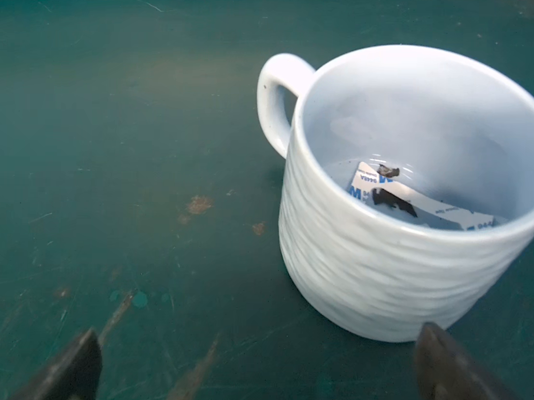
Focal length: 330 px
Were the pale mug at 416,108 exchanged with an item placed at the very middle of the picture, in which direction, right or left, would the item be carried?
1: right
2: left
1
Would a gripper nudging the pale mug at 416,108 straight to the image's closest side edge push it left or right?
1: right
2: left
1
